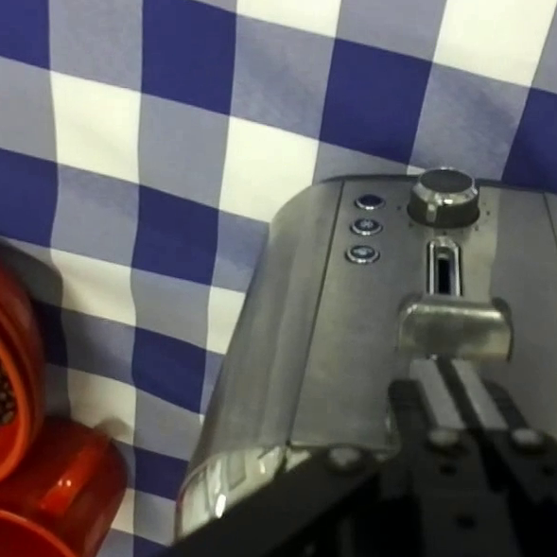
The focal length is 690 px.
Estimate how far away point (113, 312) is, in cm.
37.2
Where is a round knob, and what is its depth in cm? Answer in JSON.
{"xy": [444, 198], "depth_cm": 24.9}
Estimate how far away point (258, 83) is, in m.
0.294
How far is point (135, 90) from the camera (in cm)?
30.5
